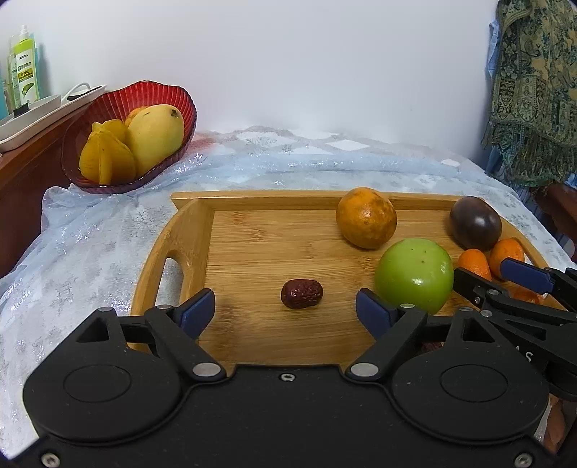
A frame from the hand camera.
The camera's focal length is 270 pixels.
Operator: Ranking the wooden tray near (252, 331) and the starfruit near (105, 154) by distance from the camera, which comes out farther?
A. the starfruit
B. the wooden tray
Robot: A. the starfruit
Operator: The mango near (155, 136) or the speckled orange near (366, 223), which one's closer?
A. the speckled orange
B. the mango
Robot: A. the speckled orange
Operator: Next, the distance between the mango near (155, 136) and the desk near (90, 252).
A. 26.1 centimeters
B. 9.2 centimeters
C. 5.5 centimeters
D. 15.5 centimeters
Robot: D. 15.5 centimeters
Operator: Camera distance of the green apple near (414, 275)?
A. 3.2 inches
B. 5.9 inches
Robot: B. 5.9 inches
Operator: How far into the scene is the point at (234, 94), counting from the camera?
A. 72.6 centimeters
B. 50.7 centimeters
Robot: B. 50.7 centimeters
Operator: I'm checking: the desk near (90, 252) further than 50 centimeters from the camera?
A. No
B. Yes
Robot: A. No
